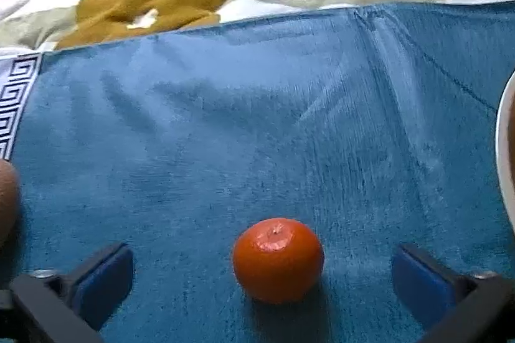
teleop here, will the mandarin fit between the pads at 5.6 cm open? True or false?
=> true
Could you estimate how far the bowl is from the camera? Tell me briefly.
=> Around 19.4 cm.
I need to know which is nearer the camera, the mandarin or the blue towel. Tell me briefly.
=> The mandarin, by the look of it.
